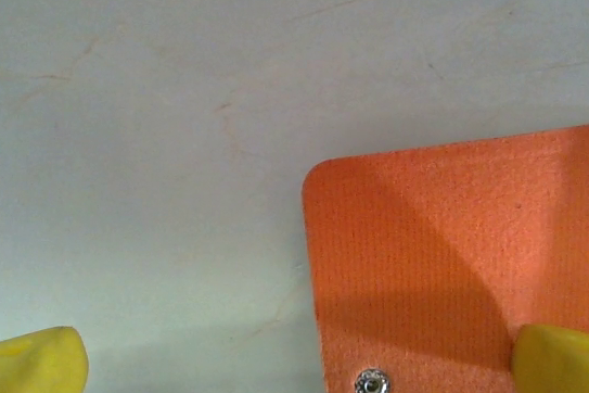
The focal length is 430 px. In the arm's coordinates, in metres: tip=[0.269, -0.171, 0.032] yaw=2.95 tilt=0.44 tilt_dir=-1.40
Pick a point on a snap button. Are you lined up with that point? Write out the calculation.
Snap button: pixel (374, 388)
Where the gripper would land: (308, 320)
Error right in the picture ~ 0.017 m
Error up in the picture ~ -0.010 m
Picture right, in the arm's axes = (cos(yaw), sin(yaw)) = (cos(2.95), sin(2.95)) = (-0.982, 0.190)
Picture up, in the arm's axes = (-sin(yaw), cos(yaw)) = (-0.190, -0.982)
Move = error right * picture right + error up * picture up = 0.017 * (-0.982, 0.190) + (-0.010) * (-0.190, -0.982) = (-0.015, 0.013) m
Goal = tip + move = (0.269, -0.171) + (-0.015, 0.013) = (0.254, -0.158) m
Distance to move = sqrt((-0.015)**2 + 0.013**2) = 0.01985 m
Lined up (within 0.02 m)? 0.01985 < 0.02, so yes
